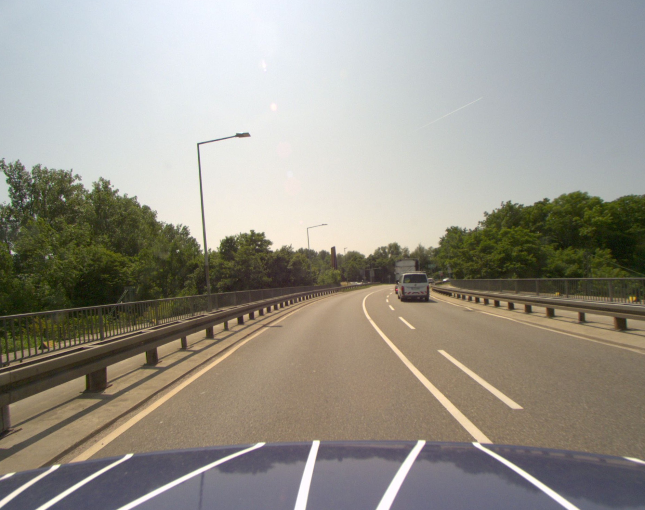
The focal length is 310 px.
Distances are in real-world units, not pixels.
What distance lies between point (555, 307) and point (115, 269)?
48.7 m

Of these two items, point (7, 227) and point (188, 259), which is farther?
point (7, 227)

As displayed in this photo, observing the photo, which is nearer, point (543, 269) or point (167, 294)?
point (167, 294)

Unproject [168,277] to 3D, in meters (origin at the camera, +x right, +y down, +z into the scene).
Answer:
(-23.24, 3.41, 46.22)

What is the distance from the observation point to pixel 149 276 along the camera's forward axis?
44.1 metres

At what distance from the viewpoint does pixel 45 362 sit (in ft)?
21.5

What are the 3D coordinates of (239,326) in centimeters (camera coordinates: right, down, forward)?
(-291, 250, 1064)

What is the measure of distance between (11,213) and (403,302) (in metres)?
68.5

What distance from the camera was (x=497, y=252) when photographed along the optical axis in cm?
4932

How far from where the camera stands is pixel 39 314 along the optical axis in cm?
3173

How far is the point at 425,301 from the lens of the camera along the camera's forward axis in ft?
70.3

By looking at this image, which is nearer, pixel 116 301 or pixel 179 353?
pixel 179 353

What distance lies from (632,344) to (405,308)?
1050 centimetres

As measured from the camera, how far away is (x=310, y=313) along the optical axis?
15.8 m

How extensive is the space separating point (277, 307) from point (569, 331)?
11.8 meters

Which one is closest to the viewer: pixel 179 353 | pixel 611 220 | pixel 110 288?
pixel 179 353

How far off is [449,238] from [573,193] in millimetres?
23577

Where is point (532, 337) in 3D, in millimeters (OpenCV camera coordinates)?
(5604, 2225, 8275)

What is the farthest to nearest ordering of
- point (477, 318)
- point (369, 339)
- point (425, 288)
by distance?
point (425, 288) > point (477, 318) > point (369, 339)

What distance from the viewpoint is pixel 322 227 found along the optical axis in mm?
40994

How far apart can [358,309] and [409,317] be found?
4.15 m

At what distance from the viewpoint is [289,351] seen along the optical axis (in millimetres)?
7273

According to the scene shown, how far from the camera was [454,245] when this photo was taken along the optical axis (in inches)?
2344
